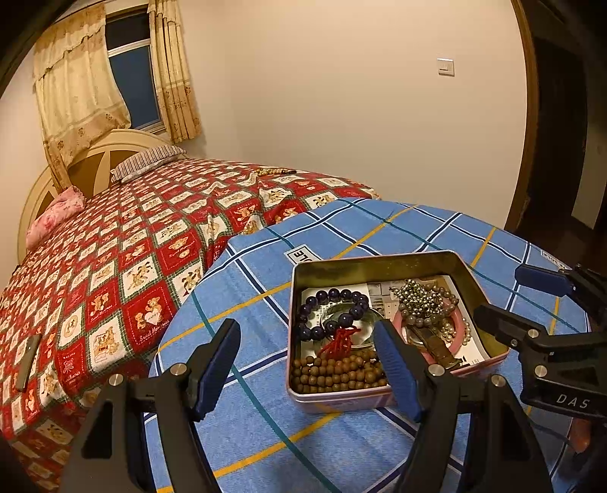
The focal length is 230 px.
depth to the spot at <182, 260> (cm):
36.3
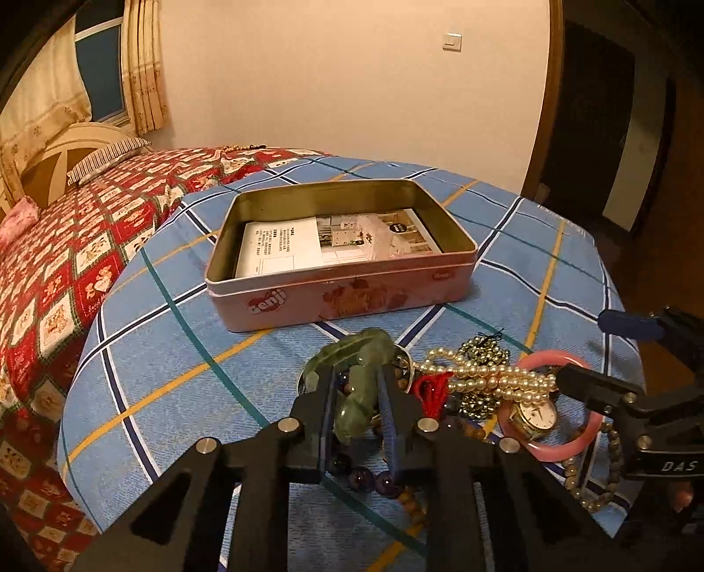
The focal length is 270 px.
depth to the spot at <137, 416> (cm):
12.0
